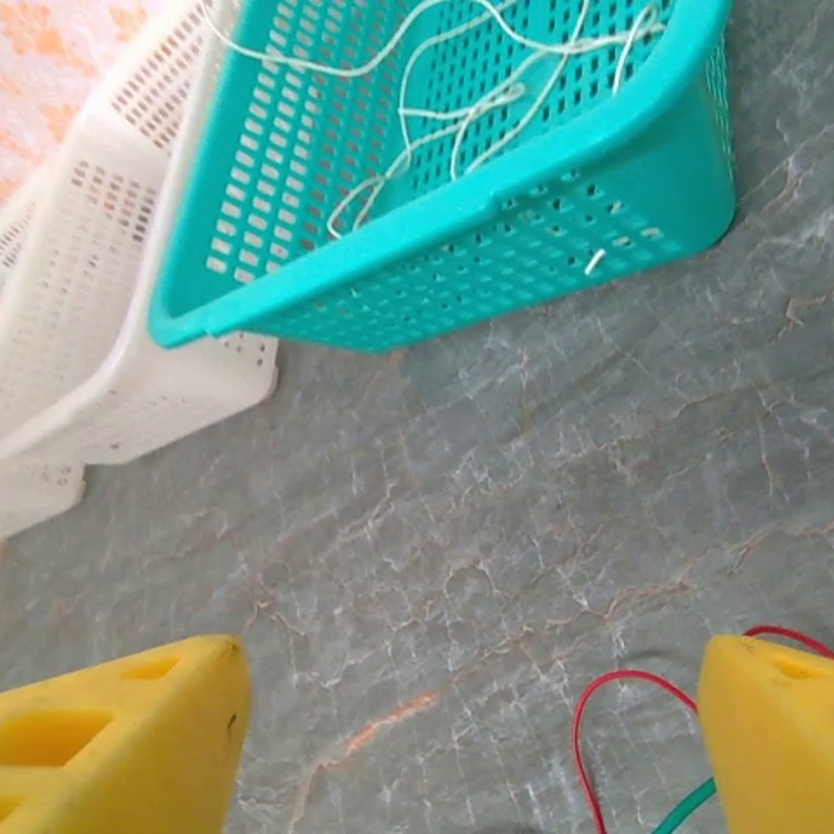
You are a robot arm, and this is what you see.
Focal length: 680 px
To point the jaws dead-on at the teal basket @ <621, 174>, how much should they move horizontally and vertically in the gripper frame in centimeters? Answer: right 4.1 centimeters; up 4.9 centimeters
If the end effector travels 6 centimeters straight along where it's pointed, does it stop short of the teal basket @ <621, 174>? Answer: yep
